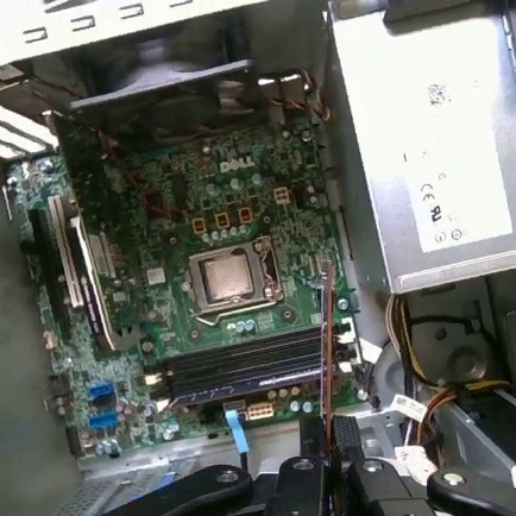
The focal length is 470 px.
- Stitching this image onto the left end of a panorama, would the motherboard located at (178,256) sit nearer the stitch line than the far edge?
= no
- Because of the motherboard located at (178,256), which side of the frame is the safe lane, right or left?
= right
